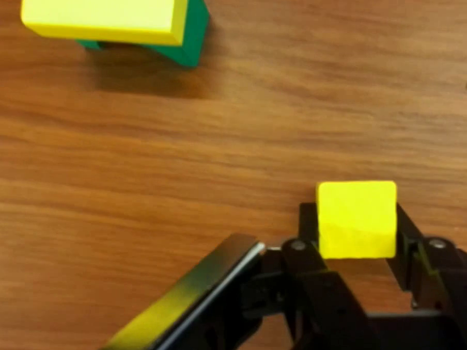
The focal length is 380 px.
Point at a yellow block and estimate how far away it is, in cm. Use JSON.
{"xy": [98, 16], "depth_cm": 15.3}
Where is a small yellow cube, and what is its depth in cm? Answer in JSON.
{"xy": [356, 219], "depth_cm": 15.2}
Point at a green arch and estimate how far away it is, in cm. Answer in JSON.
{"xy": [196, 41], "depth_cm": 19.0}
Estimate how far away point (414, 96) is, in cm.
19.2
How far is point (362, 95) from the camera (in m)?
0.194
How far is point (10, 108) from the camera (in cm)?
20.6
